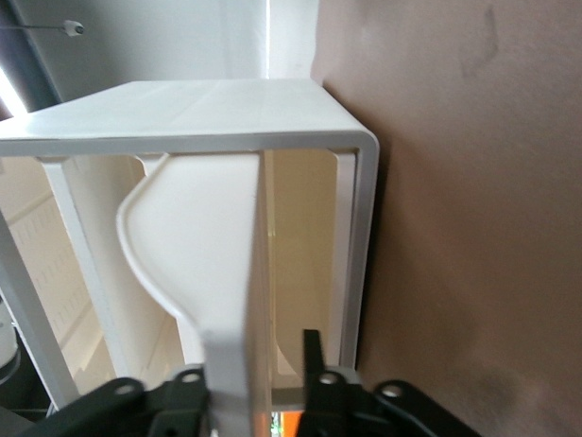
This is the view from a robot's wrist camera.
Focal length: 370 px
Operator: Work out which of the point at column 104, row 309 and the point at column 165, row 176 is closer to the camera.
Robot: the point at column 165, row 176
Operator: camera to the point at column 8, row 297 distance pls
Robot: 272 millimeters
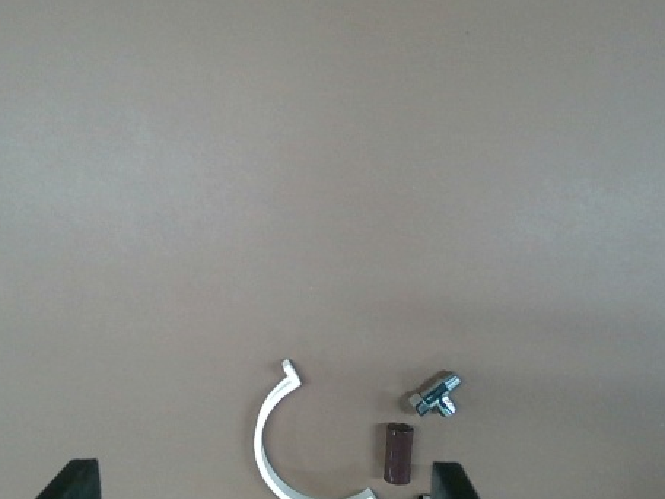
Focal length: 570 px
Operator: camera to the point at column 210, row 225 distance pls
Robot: 610 millimeters
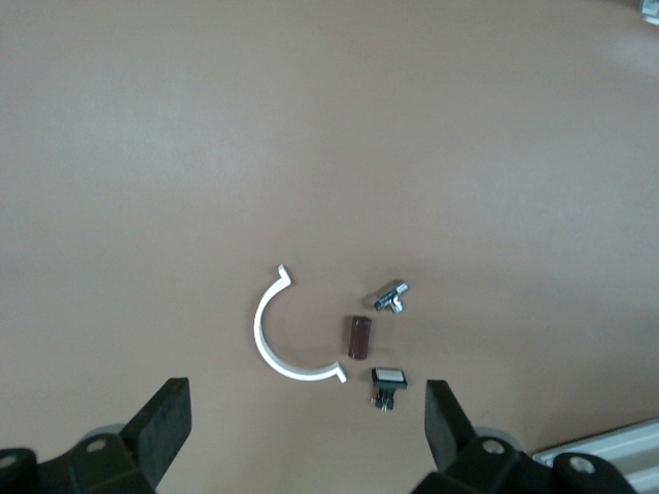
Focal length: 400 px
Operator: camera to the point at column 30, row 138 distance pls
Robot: 548 millimeters
